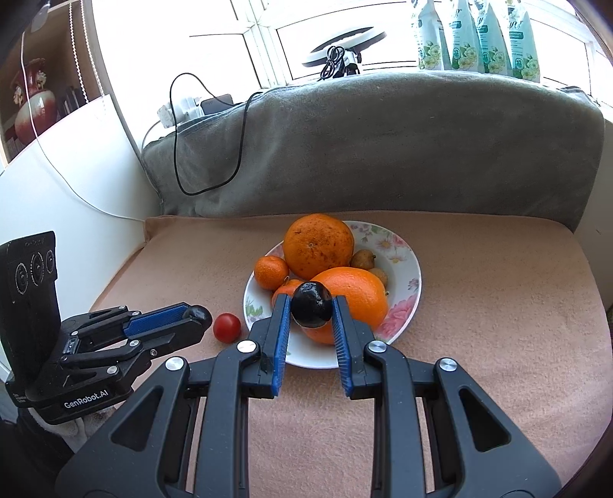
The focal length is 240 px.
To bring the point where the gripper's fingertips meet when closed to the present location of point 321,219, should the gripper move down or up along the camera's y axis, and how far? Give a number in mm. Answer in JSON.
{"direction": "up", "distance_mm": 59}

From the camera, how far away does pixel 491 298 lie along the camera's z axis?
0.177 metres

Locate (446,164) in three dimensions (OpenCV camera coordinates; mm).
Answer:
(157, -89, 225)

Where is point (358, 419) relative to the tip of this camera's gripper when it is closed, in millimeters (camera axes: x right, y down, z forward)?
(37, 102, 13)

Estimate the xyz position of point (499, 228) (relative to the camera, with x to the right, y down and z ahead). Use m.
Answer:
(0.240, -0.016, 0.225)

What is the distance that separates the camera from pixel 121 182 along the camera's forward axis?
0.410m

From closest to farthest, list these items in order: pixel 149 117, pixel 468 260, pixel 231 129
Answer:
1. pixel 468 260
2. pixel 231 129
3. pixel 149 117

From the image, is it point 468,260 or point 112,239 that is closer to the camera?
point 468,260

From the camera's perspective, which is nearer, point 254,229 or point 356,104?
point 356,104

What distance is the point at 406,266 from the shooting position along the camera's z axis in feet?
0.706

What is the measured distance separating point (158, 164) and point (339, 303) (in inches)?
19.72

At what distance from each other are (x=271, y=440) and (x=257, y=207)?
31.0cm

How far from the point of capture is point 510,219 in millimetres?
226

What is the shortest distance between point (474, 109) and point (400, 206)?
160 mm

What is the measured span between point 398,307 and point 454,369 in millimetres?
133

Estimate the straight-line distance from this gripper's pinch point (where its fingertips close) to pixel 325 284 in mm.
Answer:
50

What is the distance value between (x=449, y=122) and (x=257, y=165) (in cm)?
25.1

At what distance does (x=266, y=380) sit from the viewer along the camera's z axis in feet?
0.217

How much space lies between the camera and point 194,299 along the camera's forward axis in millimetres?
301

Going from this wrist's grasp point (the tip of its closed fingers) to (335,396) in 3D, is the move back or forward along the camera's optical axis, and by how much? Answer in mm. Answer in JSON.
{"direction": "forward", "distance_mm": 35}

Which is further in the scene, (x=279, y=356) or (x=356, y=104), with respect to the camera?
(x=356, y=104)

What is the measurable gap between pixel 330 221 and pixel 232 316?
0.145 m

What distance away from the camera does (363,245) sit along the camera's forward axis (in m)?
0.268

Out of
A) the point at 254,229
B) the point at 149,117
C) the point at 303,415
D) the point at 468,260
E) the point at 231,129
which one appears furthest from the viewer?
the point at 149,117

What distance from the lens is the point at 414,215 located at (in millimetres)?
285

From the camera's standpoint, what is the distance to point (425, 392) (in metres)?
0.063

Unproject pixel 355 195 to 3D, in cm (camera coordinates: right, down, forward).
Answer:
(6.0, -6.0, 29.6)
